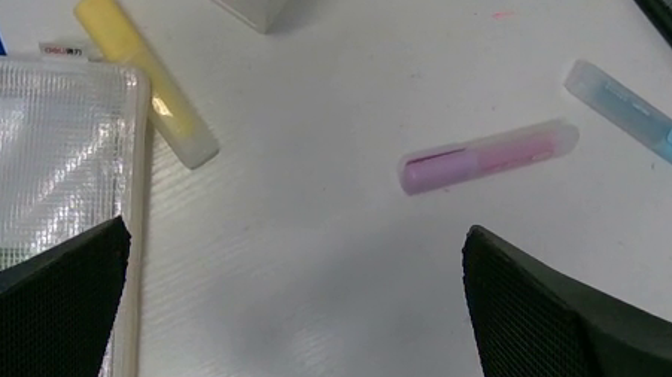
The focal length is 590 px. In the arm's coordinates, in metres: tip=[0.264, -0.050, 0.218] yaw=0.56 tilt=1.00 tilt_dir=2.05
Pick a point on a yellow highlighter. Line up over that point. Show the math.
Yellow highlighter: at (157, 78)
Spot straight below the gripper: (268, 233)
Gap right in the picture ≈ -0.068 m
Gap up in the picture ≈ 0.091 m
Picture right, in the arm's axes = (cos(yaw), sin(yaw)) = (cos(0.56), sin(0.56)) = (0.847, 0.531)
Picture up, in the arm's axes = (-sin(yaw), cos(yaw)) = (-0.531, 0.847)
Move = gap right × picture right + gap up × picture up = -0.068 × (0.847, 0.531) + 0.091 × (-0.531, 0.847) = (-0.106, 0.041) m
Goal = tip + move = (0.264, -0.050) + (-0.106, 0.041) = (0.158, -0.009) m
Length of the move = √((-0.106)² + 0.041²) = 0.114 m
Lined up to begin with (within 0.02 m)? 0.114 ≥ 0.02, so no
